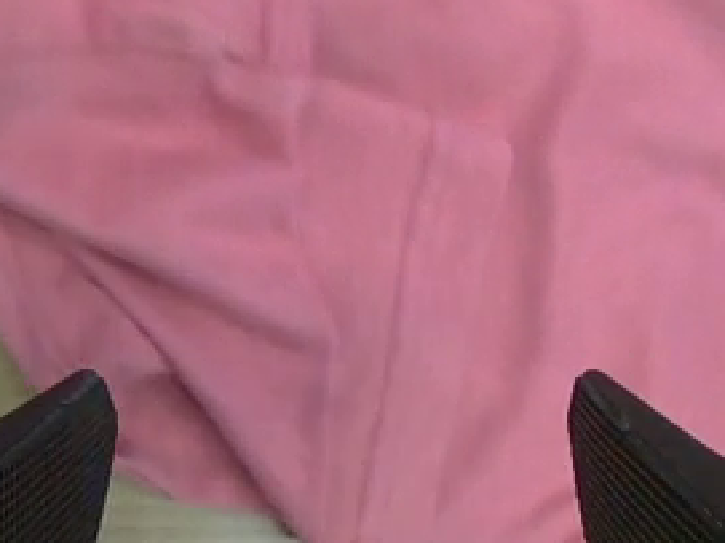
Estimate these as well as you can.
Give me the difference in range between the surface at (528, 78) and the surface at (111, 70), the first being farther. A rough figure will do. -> 39 mm
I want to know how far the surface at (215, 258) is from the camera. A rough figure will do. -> 251 mm
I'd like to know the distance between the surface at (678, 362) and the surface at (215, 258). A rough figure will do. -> 141 mm
